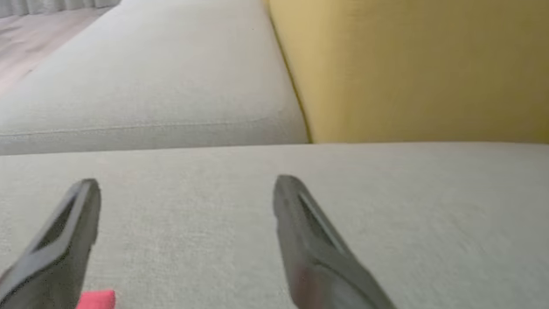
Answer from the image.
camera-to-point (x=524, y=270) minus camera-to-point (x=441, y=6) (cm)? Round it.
-20 cm, approximately.
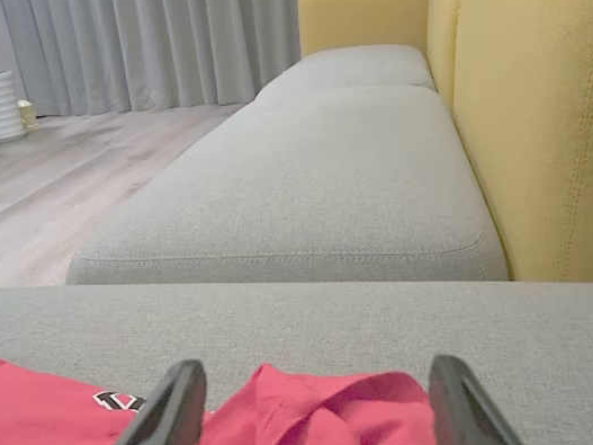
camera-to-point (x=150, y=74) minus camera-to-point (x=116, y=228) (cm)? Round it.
327 cm, approximately.
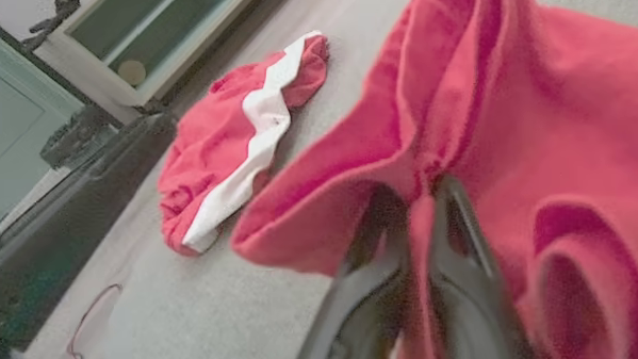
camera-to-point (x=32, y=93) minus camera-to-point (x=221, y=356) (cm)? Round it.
229 cm, approximately.
